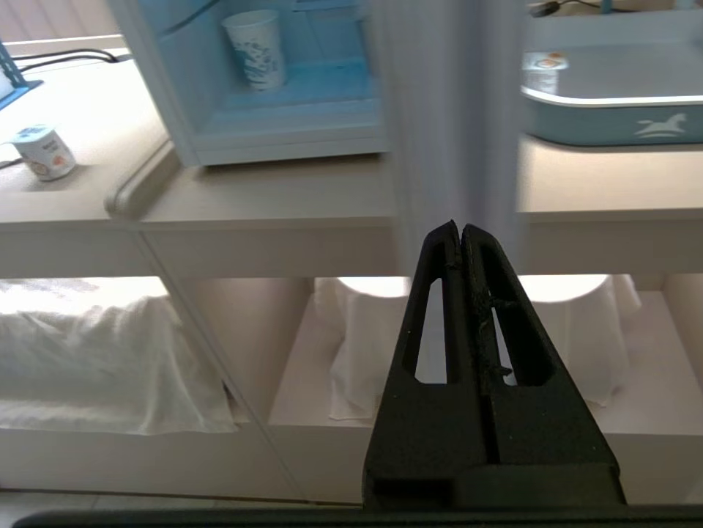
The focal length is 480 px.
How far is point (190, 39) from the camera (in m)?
0.572
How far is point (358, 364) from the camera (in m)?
0.868
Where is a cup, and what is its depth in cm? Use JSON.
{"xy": [251, 26], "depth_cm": 61.7}
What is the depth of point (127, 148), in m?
0.703
